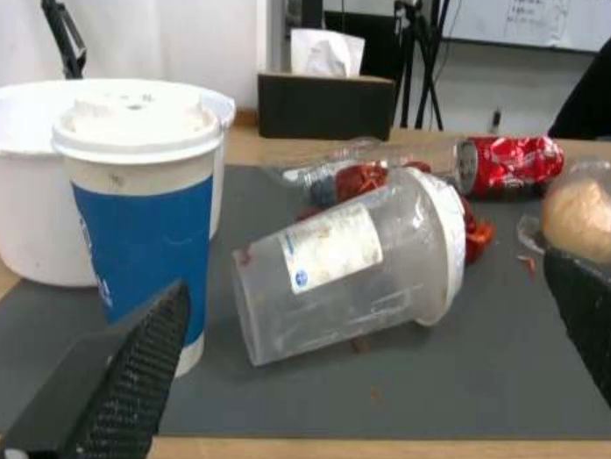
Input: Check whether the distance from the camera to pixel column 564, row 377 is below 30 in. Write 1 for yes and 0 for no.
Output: 1
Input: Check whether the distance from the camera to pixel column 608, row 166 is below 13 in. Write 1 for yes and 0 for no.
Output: 0
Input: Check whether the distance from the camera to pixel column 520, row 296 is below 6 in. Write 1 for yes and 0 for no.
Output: 0
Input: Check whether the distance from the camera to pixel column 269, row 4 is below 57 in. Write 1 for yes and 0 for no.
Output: 1
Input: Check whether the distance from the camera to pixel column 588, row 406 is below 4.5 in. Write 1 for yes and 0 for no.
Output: 0
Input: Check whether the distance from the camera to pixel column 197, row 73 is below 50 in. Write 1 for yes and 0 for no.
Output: 1
